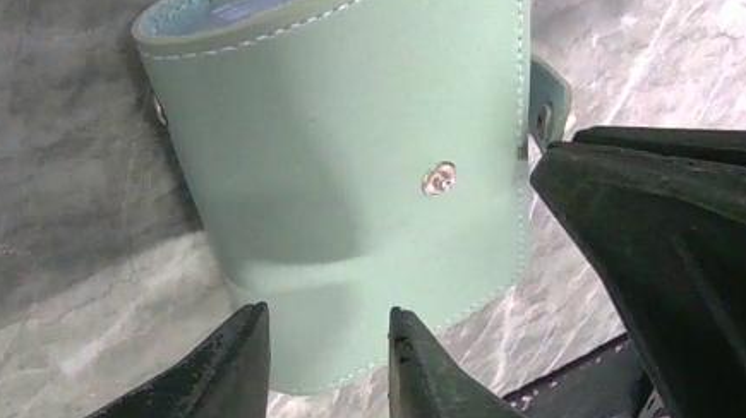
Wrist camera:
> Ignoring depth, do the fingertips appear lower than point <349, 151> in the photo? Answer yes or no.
Yes.
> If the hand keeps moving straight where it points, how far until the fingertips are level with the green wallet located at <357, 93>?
2.8 centimetres.
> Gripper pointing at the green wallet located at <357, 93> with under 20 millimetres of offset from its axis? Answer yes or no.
No.
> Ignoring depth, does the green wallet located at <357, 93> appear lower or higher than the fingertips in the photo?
Higher.
